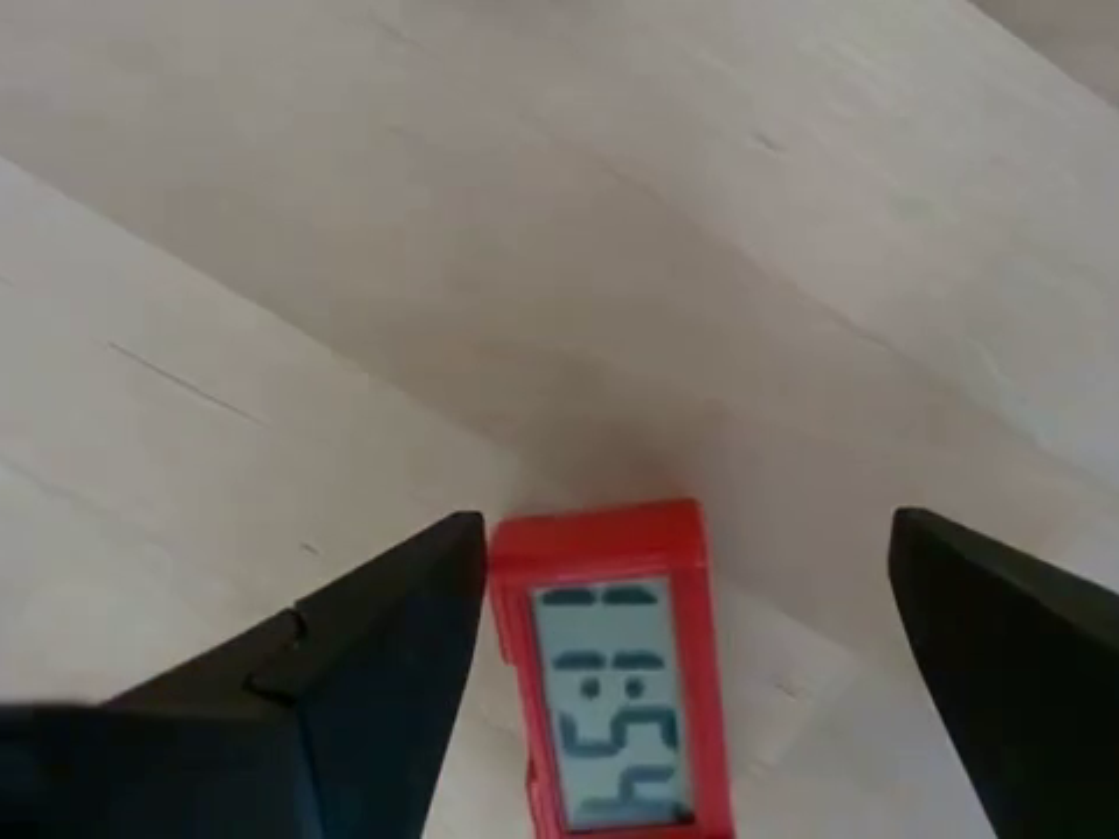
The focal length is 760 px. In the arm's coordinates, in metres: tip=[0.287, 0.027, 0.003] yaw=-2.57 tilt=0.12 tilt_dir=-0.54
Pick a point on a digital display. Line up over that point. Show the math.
Digital display: at (607, 632)
Going straight down, the gripper lands at: (698, 534)
Offset right in the picture: about -0.013 m
Offset up in the picture: about -0.015 m
Picture right, in the arm's axes = (cos(yaw), sin(yaw)) = (cos(-2.57), sin(-2.57)) = (-0.841, -0.541)
Picture up, in the arm's axes = (-sin(yaw), cos(yaw)) = (0.541, -0.841)
Move = offset right * picture right + offset up * picture up = -0.013 * (-0.841, -0.541) + (-0.015) * (0.541, -0.841) = (0.003, 0.020) m
New position = tip + move = (0.287, 0.027) + (0.003, 0.020) = (0.290, 0.047) m
Length of the move = sqrt(0.003^2 + 0.020^2) = 0.02022 m
Lined up already (within 0.02 m)? 0.02022 >= 0.02, so no
